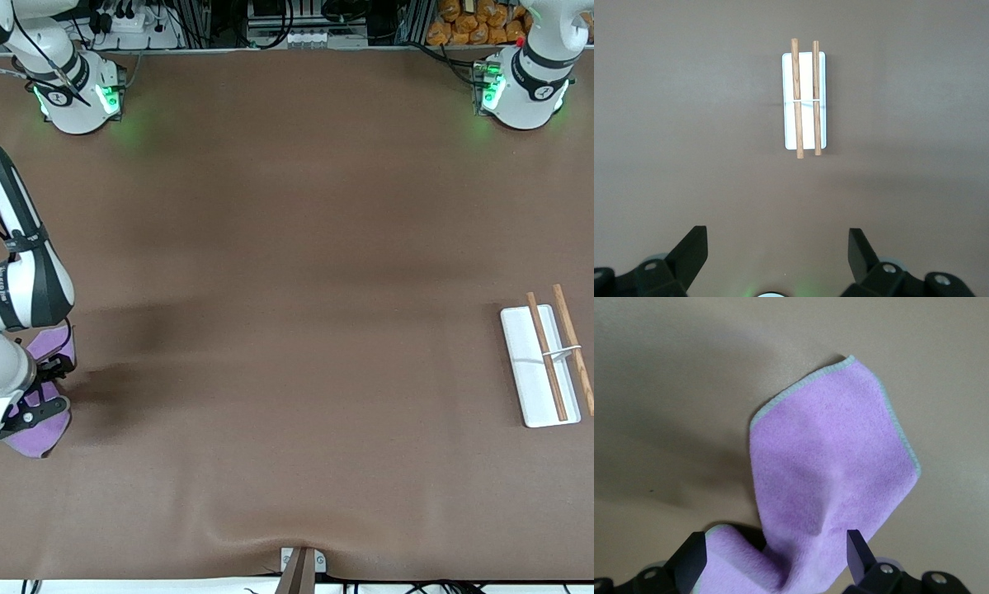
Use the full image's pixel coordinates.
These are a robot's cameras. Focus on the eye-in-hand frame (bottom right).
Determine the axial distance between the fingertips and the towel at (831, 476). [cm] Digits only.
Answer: 2.6
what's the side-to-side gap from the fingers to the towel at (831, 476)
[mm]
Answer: 41 right
